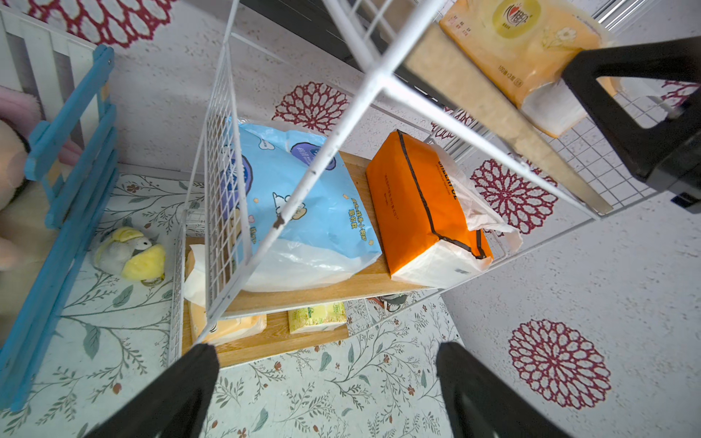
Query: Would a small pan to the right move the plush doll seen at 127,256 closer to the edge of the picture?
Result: Yes
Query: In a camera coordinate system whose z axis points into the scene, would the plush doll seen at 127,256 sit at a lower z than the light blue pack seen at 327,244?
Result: No
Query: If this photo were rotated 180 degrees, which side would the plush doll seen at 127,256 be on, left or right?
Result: Right
